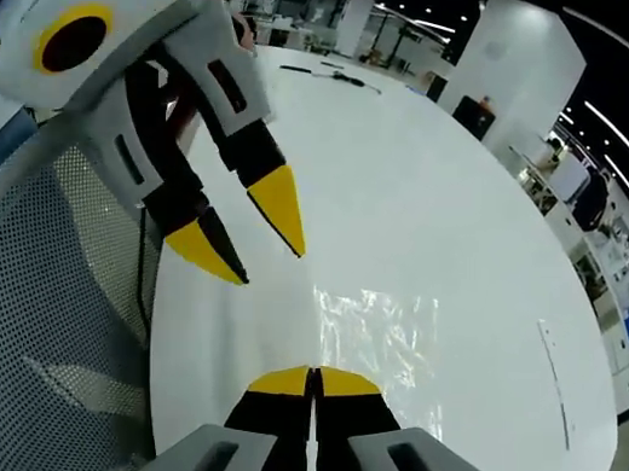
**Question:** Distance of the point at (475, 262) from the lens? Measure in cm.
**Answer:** Its depth is about 36cm.

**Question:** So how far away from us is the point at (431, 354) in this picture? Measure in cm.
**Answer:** 23cm from the camera.

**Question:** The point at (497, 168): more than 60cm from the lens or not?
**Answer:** Yep

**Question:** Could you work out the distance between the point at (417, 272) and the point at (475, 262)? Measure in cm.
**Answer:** Best guess: 15cm.

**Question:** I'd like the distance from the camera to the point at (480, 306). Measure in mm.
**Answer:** 302mm.

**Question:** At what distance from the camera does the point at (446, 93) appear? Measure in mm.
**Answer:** 2249mm or so.

